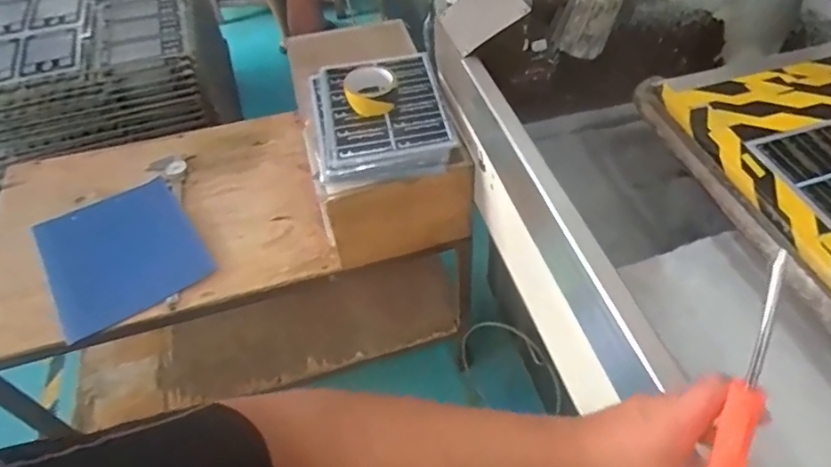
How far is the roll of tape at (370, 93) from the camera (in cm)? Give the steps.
Endpoints: (342, 86), (396, 86)
Real size: about 9.3 cm
Size in pixels = 396 - 342 = 54 px
Focal length: about 560 px
Distance from the camera = focal length * real size / size in pixels = 560 * 9.3 / 54 = 96.4 cm
